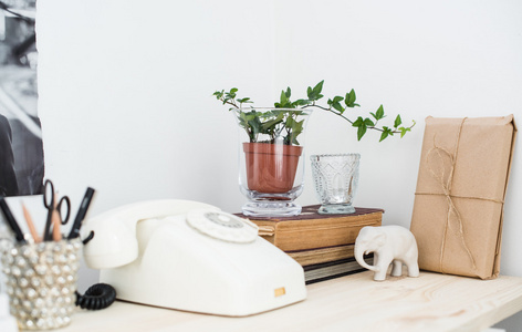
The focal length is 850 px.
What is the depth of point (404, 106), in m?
1.242
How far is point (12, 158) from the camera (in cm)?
105.5
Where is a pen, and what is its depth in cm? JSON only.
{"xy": [81, 214], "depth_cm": 90.2}
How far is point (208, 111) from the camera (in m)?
1.309
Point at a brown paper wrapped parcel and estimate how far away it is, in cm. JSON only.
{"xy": [462, 194], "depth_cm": 112.4}
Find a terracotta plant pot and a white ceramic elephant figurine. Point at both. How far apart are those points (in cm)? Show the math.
Terracotta plant pot: pixel (271, 166), depth ≈ 111.5 cm
White ceramic elephant figurine: pixel (387, 250), depth ≈ 109.1 cm
Difference across the image ≈ 18.3 cm
Depth difference = 111.5 - 109.1 = 2.4 cm
Total distance = sqrt(difference across the image^2 + depth difference^2) = sqrt(18.3^2 + 2.4^2) = 18.5 cm
